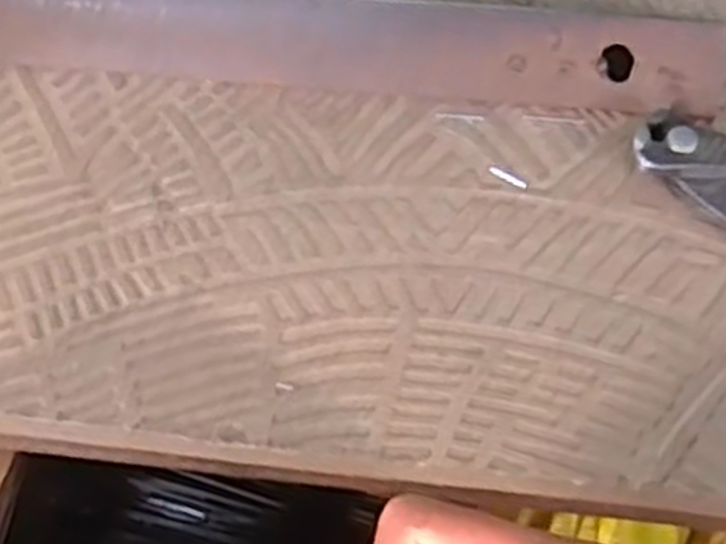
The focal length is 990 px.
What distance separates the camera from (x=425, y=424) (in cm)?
31.0

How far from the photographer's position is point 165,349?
0.325 meters

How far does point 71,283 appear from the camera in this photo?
13.31 inches

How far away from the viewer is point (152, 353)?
0.325 m

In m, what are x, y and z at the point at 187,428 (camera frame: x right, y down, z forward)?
(-0.055, 0.048, 0.310)

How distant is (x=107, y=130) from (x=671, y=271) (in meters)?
0.209

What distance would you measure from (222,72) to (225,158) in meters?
0.041

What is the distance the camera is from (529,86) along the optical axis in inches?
14.53

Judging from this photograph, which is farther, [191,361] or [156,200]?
[156,200]

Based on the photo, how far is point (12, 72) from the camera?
38.6 centimetres

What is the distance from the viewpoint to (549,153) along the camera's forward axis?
14.22 inches

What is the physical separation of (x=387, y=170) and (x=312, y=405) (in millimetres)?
94

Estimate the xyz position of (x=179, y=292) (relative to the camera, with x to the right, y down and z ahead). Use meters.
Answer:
(-0.062, 0.007, 0.335)

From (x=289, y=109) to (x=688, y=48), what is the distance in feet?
0.484

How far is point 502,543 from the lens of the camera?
0.705 ft

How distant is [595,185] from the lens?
0.354 metres

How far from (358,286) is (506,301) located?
4.9 cm

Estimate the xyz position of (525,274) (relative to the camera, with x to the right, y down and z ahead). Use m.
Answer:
(0.053, 0.000, 0.337)

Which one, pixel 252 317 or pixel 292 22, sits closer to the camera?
pixel 252 317

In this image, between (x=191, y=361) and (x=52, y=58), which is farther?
(x=52, y=58)

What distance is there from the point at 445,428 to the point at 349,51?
15.2cm
